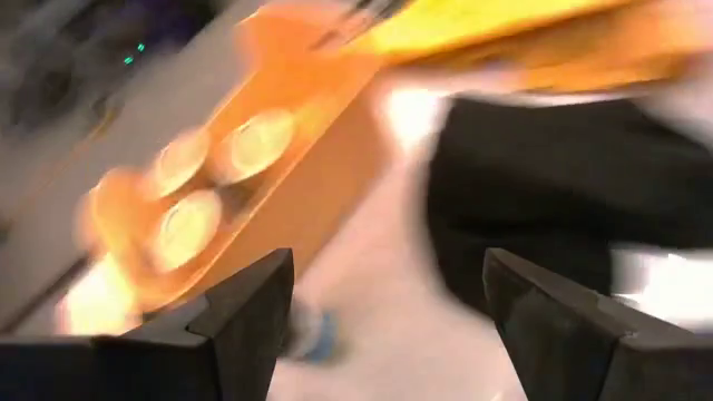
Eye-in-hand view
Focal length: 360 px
**Question:** If every pixel's x were replaced by width minus x, which side would the tan tops at pixel [188, 231] land on, left or right?
**Answer:** right

**Question:** Which side edge of the frame is the tan tops at pixel [188, 231] closest to: right or left?
**Answer:** left

